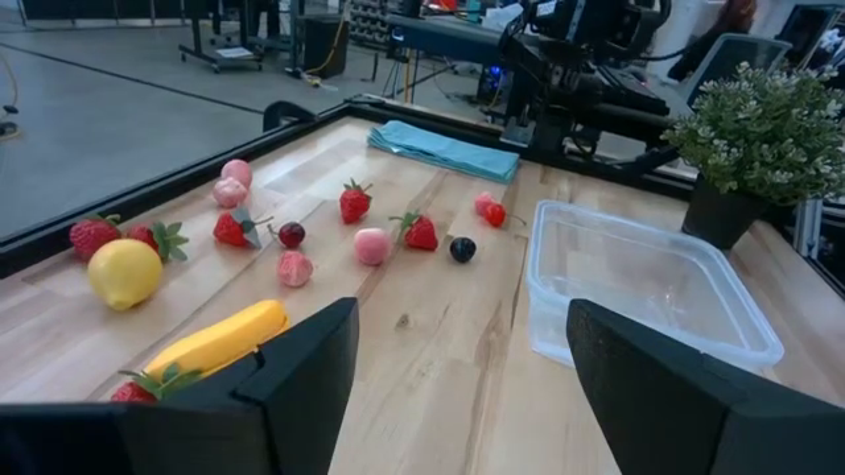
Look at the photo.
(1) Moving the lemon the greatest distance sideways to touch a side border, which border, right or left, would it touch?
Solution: right
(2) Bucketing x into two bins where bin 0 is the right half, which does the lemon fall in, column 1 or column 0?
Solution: column 1
